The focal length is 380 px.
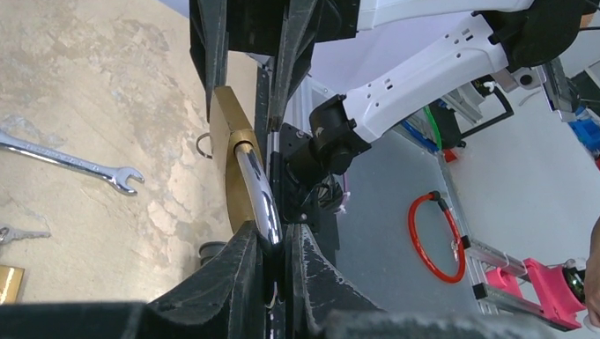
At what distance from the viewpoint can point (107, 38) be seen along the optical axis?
1.698 ft

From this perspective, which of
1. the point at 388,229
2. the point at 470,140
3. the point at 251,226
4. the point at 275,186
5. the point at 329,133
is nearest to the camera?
the point at 251,226

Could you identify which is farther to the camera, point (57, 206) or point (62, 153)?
point (62, 153)

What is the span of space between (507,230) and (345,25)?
268.2cm

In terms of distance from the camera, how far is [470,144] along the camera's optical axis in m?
3.035

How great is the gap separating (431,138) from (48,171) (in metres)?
0.977

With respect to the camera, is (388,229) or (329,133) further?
(388,229)

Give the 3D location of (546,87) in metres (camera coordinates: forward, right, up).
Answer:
(0.655, 0.428, 0.142)

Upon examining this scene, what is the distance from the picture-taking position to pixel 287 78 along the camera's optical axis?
0.198 metres

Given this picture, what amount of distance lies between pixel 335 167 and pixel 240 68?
281 millimetres

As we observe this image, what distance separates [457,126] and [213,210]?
186.6 centimetres

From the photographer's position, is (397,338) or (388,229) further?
(388,229)

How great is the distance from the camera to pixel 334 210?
632 mm

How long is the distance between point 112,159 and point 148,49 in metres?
0.213

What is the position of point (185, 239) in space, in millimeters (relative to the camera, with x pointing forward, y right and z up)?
(435, -131, -81)

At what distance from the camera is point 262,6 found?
0.726 ft

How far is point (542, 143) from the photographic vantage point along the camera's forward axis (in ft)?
8.708

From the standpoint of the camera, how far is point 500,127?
291.8 centimetres

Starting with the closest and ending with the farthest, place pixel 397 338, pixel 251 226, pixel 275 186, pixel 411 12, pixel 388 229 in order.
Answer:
1. pixel 397 338
2. pixel 251 226
3. pixel 411 12
4. pixel 275 186
5. pixel 388 229

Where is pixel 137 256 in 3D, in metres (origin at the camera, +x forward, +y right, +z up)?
(0.390, -0.167, -0.090)

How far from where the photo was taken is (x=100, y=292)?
0.350 m

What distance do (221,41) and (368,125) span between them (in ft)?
1.080

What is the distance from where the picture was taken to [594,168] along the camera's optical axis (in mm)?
2380
